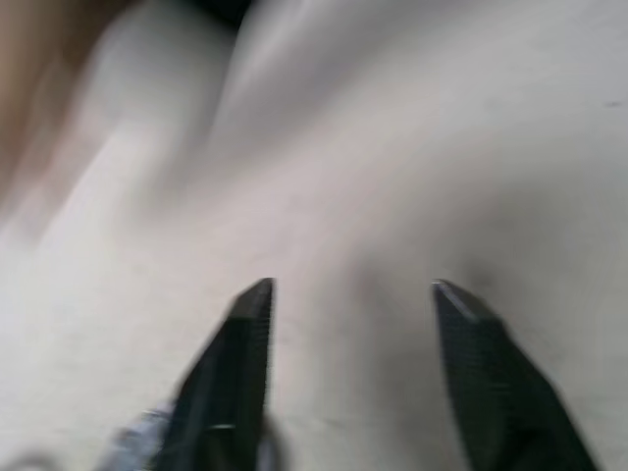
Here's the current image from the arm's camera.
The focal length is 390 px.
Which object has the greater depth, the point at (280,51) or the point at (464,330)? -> The point at (280,51).
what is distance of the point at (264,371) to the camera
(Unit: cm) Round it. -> 8 centimeters.
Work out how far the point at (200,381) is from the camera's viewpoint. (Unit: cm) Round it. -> 7 centimeters.
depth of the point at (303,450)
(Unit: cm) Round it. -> 13 centimeters.
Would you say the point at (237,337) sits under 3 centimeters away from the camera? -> No.
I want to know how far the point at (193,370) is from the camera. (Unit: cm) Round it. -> 7 centimeters.
